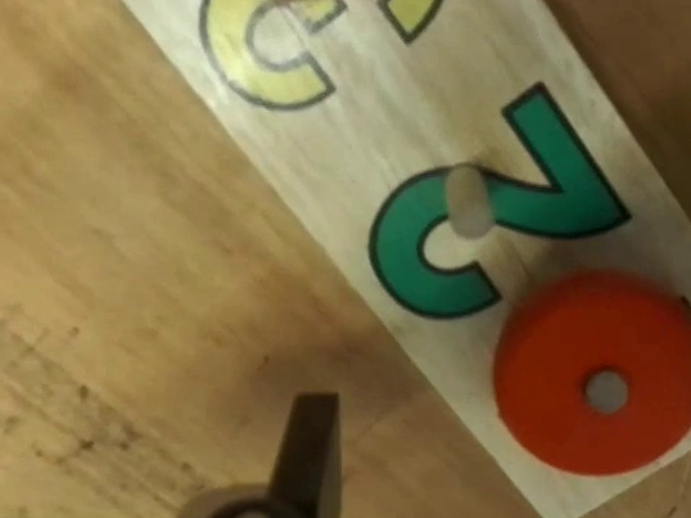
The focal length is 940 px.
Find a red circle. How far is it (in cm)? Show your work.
Pixel: (599, 323)
Opposite edges: (601, 271), (601, 474)
Size in pixels = 474 - 271 = 203 px
Actual size ≈ 3.6 cm
Distance = focal length · actual size / size in pixels = 940 · 3.6 / 203 = 16.7 cm
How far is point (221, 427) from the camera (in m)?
0.187
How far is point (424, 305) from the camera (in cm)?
17.5
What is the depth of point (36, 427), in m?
0.187
